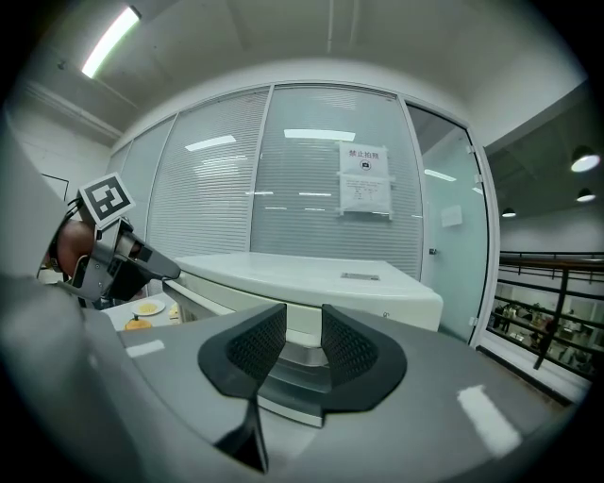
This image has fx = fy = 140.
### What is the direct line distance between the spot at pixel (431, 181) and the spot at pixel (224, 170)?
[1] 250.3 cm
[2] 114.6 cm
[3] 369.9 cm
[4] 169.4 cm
[4] 169.4 cm

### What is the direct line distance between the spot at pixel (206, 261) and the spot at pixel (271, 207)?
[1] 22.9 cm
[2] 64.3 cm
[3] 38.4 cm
[2] 64.3 cm

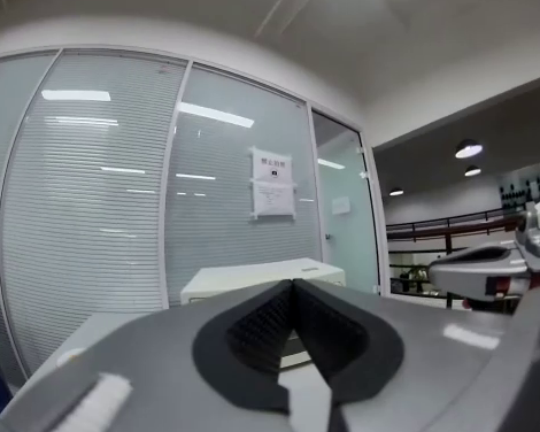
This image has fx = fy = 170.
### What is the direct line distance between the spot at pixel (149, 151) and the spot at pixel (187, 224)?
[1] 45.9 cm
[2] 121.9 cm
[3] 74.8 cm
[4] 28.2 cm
[1] 45.9 cm

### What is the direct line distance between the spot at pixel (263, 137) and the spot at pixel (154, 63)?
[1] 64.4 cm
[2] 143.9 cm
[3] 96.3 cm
[3] 96.3 cm

